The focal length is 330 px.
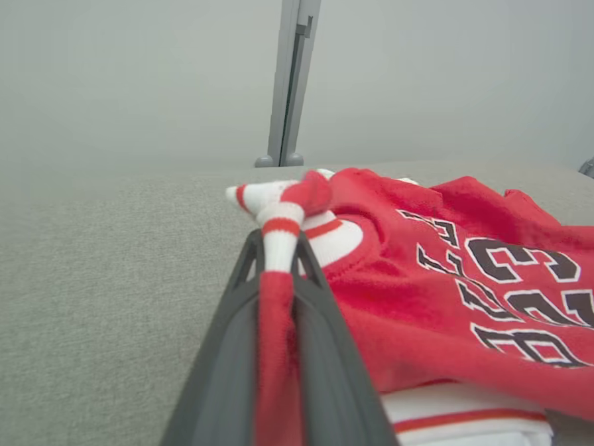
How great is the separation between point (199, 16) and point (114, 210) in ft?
1.246

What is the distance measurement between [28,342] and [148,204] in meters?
0.147

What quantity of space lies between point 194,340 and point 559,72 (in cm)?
103.7

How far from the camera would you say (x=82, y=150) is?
55.0cm

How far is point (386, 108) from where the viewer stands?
0.704 m

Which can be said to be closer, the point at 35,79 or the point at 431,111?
the point at 35,79

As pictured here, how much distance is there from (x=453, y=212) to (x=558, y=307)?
0.110 m

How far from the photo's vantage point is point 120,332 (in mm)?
179

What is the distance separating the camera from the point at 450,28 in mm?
637

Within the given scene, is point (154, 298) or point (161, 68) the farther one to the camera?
point (161, 68)

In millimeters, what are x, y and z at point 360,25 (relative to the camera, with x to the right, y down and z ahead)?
(116, -357, 580)

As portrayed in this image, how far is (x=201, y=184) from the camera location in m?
0.332

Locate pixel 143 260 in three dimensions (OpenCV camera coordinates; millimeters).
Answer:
(-110, 27, 227)

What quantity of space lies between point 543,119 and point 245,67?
2.706 feet

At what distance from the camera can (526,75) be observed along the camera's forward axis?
77.1 cm

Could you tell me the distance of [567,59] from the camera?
780 millimetres

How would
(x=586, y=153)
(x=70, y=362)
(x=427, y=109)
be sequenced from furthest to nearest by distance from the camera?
1. (x=586, y=153)
2. (x=427, y=109)
3. (x=70, y=362)

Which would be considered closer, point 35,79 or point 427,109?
point 35,79

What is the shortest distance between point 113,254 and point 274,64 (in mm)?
471

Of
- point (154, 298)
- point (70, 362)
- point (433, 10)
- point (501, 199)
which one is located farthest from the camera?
point (433, 10)

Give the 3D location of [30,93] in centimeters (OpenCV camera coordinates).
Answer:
(-41.6, -20.2, 47.2)

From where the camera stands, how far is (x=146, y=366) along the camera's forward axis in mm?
166

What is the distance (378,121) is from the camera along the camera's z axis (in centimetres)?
71.7
